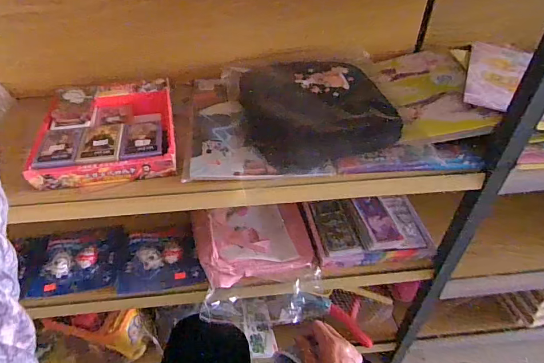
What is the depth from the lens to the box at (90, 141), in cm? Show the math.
Edge pixels: (25, 161), (176, 148)
True size parallel to the image plane ~ 24.5 cm
Apparent size = sqrt((176 - 25)**2 + (161 - 148)**2) = 152 px
Focal length ~ 380 px
Depth = focal length * true size / apparent size = 380 * 24.5 / 152 = 61.2 cm
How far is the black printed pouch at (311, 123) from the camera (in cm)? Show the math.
Edge pixels: (244, 118), (402, 119)
True size parallel to the image plane ~ 26.9 cm
Apparent size = sqrt((402 - 244)**2 + (119 - 118)**2) = 158 px
Depth = focal length * true size / apparent size = 380 * 26.9 / 158 = 64.7 cm
